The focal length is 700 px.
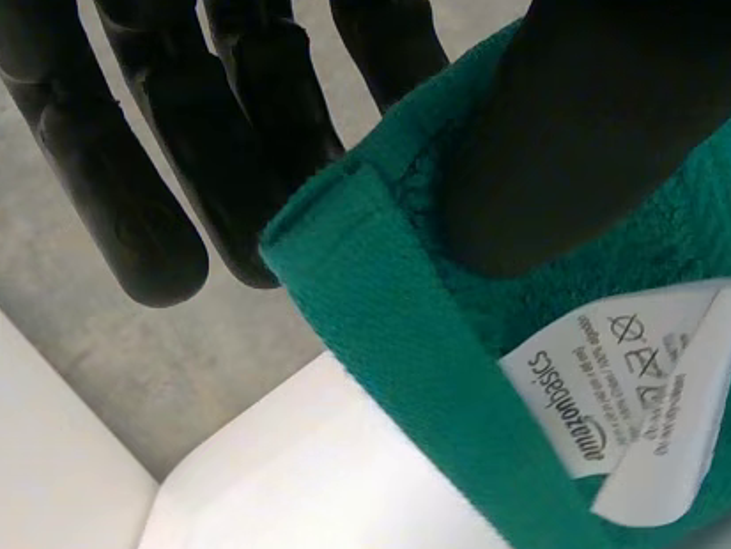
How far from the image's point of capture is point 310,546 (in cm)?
39.1

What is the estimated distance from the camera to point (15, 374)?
56.3cm

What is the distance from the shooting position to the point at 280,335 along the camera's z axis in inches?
25.78

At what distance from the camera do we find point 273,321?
65.2 centimetres

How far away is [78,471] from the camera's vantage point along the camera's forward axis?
54.9cm

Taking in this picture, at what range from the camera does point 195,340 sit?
25.46 inches

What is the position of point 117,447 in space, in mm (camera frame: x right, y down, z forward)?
(-229, 160, 630)

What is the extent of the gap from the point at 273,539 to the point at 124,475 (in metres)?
0.239

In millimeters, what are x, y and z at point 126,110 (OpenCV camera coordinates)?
(-209, -143, 604)

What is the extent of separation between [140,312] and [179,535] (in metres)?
0.216

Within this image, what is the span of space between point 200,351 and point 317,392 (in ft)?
0.451

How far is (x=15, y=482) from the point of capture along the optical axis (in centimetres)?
47.3

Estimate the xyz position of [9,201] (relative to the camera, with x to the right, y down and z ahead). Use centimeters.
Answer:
(-31.4, -6.5, 60.4)

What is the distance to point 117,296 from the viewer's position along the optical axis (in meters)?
0.631

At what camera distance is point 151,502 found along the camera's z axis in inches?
24.15

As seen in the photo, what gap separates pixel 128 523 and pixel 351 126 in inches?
15.32

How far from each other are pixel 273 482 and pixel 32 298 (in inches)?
11.90
